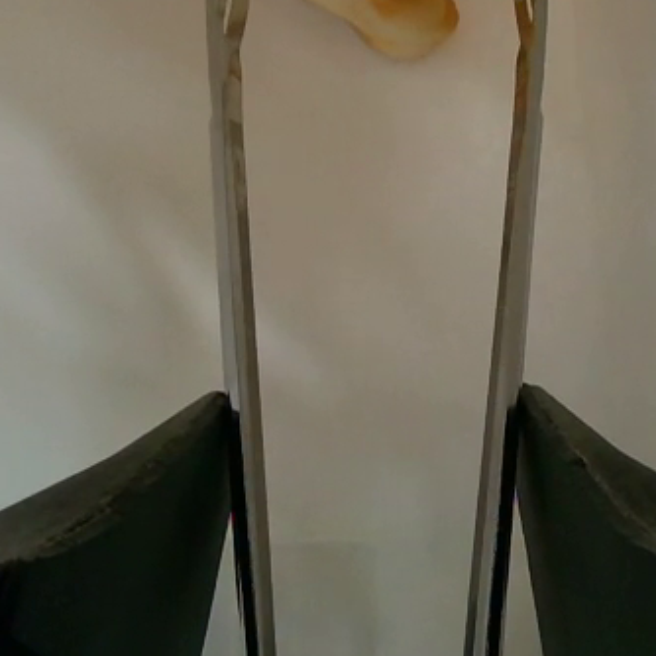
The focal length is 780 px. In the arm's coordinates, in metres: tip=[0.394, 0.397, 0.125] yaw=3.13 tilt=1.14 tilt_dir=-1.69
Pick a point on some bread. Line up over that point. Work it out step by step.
Bread: pixel (403, 20)
Where the gripper would land: (317, 442)
Error right in the image ≈ 0.023 m
Error up in the image ≈ 0.129 m
Image right, in the arm's axes = (cos(yaw), sin(yaw)) = (cos(3.13), sin(3.13)) = (-1.000, 0.012)
Image up, in the arm's axes = (-sin(yaw), cos(yaw)) = (-0.012, -1.000)
Move = error right × image right + error up × image up = 0.023 × (-1.000, 0.012) + 0.129 × (-0.012, -1.000) = (-0.025, -0.129) m
New position = tip + move = (0.394, 0.397) + (-0.025, -0.129) = (0.369, 0.268) m
Length of the move = √((-0.025)² + (-0.129)²) = 0.131 m
Lined up before the move (within 0.02 m)? 0.131 ≥ 0.02, so no
